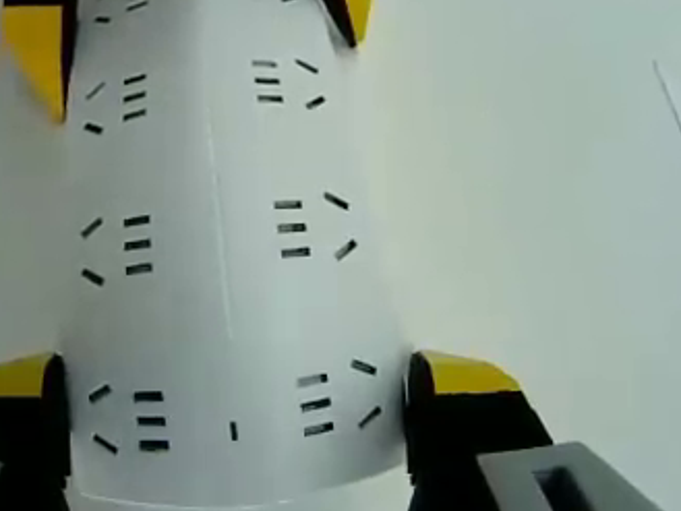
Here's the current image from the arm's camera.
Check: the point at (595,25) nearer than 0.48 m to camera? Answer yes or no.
Yes.
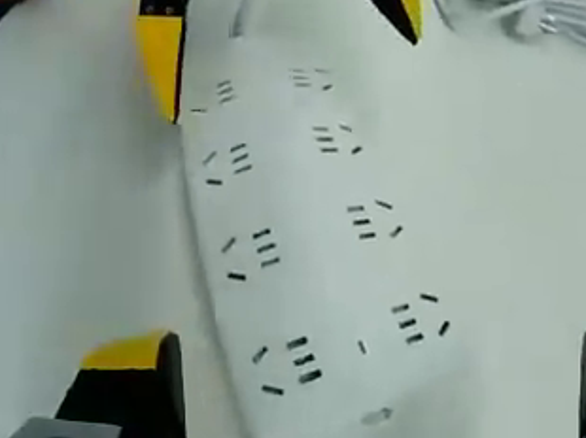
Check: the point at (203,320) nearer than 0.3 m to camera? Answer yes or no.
Yes.
